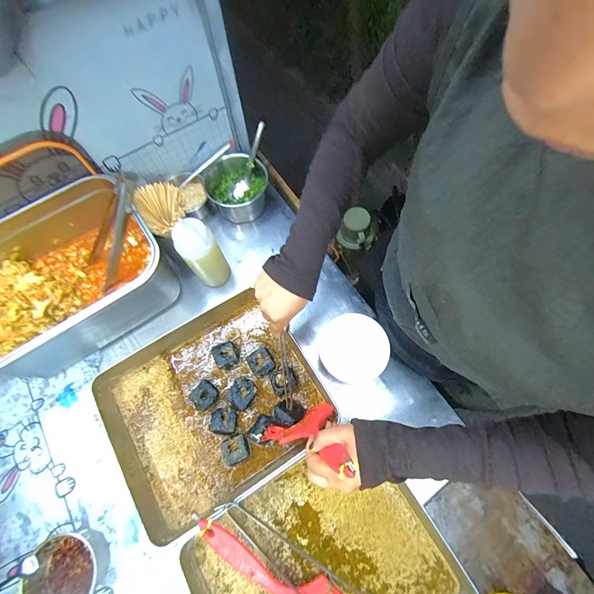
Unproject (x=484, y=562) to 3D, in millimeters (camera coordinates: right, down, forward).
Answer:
(291, 410, 477)

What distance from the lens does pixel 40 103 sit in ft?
1.411

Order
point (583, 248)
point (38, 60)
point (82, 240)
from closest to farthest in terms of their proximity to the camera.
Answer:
point (583, 248) → point (38, 60) → point (82, 240)

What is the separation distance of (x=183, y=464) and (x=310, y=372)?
0.853ft

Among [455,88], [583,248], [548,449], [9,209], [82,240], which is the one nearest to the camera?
[583,248]

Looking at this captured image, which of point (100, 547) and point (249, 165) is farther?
point (249, 165)

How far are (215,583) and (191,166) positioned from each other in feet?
2.489

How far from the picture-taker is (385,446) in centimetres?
35.6

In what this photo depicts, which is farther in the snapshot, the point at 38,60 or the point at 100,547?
the point at 100,547

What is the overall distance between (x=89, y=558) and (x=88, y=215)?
1.903ft

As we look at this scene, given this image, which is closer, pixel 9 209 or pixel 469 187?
pixel 469 187

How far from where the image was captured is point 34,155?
484 millimetres

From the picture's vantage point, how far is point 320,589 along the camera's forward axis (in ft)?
1.468

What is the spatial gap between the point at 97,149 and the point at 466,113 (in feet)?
1.901

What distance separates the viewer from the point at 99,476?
20.44 inches

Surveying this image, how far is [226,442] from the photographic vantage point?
0.514m

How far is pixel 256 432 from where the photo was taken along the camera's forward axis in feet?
1.647

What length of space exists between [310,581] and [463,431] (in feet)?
1.066

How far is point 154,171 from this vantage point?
64.1cm

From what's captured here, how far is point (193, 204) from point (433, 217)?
0.526 meters

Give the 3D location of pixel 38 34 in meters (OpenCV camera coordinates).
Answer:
(-0.304, -0.309, 0.362)

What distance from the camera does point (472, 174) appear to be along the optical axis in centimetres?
22.2

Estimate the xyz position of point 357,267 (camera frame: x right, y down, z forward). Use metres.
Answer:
(0.126, -0.062, 0.648)
